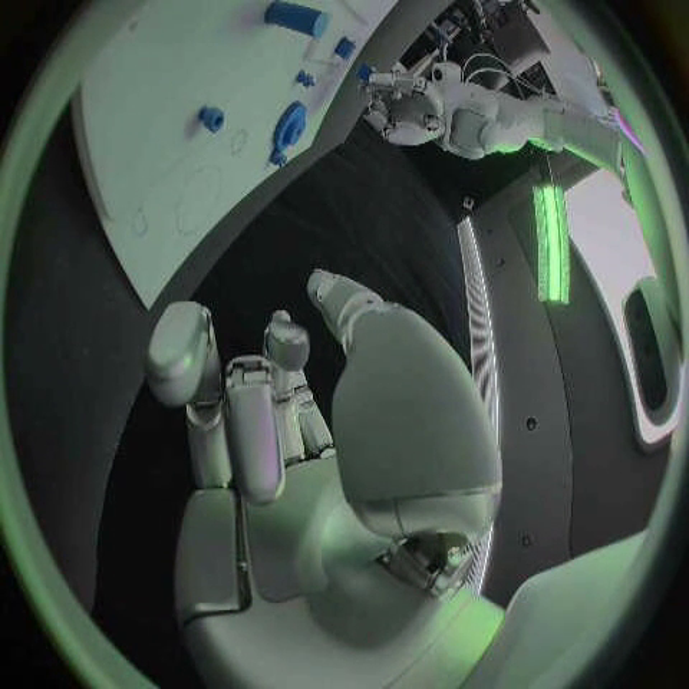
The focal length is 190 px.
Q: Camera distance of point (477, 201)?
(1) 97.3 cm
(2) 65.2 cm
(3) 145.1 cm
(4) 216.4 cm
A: 4
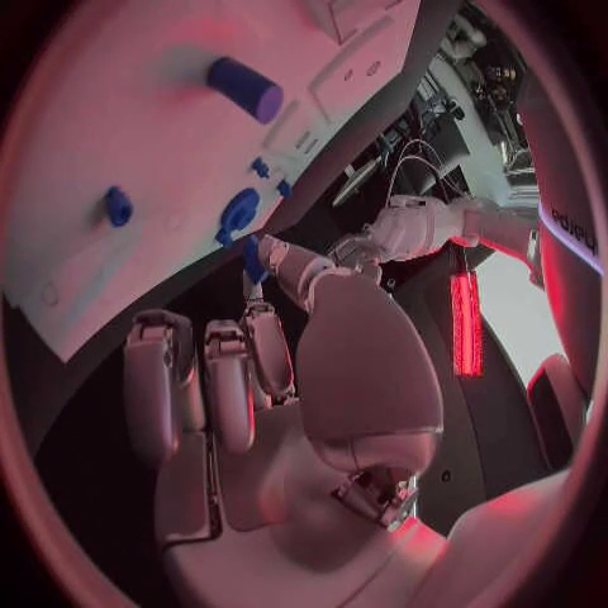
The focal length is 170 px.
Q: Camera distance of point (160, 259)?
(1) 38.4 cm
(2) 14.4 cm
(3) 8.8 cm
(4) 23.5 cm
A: 2
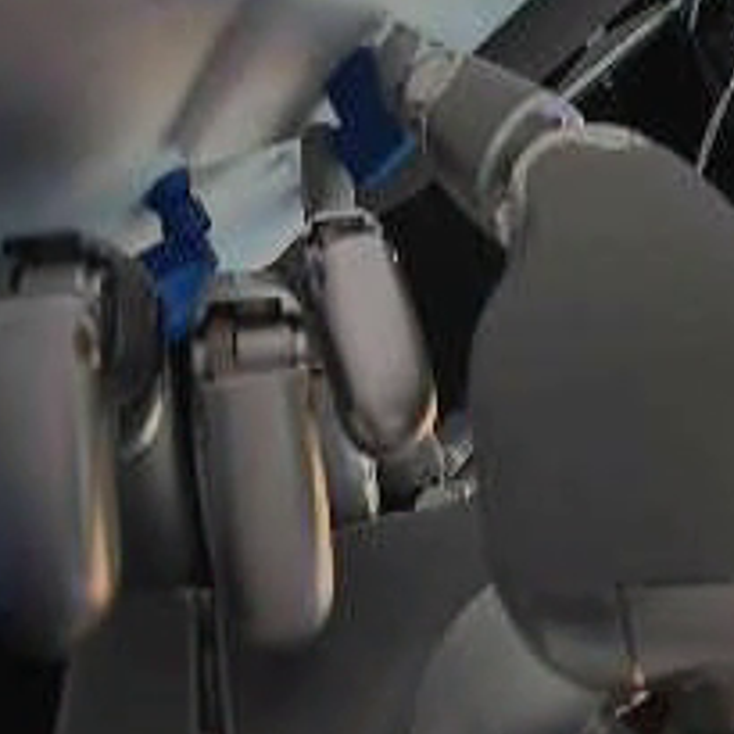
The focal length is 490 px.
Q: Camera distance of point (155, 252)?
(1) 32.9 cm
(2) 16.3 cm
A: 2
